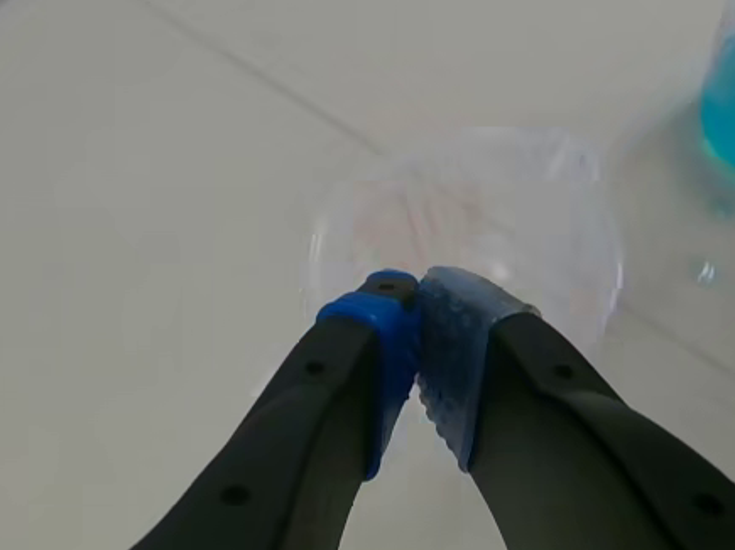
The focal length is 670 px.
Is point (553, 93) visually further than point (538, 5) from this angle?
No

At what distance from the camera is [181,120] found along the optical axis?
371mm

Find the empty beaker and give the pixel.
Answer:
(463, 233)

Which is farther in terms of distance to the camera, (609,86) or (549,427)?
(609,86)

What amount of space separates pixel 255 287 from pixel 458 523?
13.9cm

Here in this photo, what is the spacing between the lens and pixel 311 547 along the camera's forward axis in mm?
71

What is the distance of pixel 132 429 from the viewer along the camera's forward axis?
29.1 centimetres

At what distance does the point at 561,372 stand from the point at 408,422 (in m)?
0.190

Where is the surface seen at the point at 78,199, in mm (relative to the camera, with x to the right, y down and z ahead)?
(-157, -41, 357)

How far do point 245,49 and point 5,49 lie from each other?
17.0 centimetres

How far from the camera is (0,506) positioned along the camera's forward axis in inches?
11.18

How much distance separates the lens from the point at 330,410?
0.261ft

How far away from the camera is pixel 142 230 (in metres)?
0.341

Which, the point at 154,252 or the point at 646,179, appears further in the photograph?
the point at 154,252

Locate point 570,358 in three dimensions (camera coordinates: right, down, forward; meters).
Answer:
(0.027, 0.011, 0.090)

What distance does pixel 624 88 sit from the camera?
0.331 m

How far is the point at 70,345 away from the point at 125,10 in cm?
23.0

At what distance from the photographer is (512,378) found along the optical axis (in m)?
0.091
